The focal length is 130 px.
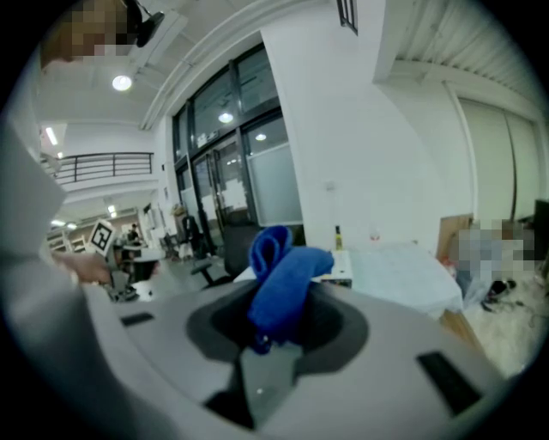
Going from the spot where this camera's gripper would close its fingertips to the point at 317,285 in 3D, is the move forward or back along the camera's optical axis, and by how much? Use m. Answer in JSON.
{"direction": "back", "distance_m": 0.022}

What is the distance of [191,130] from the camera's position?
2.824 m

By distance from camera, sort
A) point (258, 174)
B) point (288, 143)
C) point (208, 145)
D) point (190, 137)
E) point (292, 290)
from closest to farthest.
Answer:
point (292, 290)
point (288, 143)
point (258, 174)
point (208, 145)
point (190, 137)

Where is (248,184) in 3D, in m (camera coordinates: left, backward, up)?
(0.509, -2.183, 0.544)

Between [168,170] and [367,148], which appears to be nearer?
[367,148]

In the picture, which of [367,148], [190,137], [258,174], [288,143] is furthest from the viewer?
[190,137]

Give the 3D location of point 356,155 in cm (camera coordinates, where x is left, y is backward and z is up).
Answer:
(-84.7, -118.1, 64.7)

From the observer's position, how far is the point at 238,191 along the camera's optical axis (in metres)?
2.367

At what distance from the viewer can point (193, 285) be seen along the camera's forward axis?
6.242 ft

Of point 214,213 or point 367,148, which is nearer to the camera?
point 367,148

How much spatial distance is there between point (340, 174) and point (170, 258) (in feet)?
15.626

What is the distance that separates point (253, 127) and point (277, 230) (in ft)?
8.405

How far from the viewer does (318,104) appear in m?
1.206

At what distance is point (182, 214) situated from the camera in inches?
107.72

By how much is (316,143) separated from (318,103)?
52.3 cm

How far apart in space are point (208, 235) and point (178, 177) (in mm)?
2115

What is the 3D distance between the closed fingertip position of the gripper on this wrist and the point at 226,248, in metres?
1.409

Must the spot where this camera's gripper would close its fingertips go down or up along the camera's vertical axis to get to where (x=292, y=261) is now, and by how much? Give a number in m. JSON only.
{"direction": "up", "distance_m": 0.020}

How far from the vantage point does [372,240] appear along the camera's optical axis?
67.3 centimetres

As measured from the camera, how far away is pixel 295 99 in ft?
4.268

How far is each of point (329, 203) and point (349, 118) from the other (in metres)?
1.001

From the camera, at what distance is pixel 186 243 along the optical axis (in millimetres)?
3033

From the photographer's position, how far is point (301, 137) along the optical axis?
1.396 m

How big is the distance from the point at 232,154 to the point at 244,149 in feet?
1.137

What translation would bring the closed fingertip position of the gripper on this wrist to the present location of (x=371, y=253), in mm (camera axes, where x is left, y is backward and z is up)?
(-631, -624, -199)

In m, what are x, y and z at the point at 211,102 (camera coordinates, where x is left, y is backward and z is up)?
(1.675, -2.423, 2.858)

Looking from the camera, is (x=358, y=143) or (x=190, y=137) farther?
(x=190, y=137)
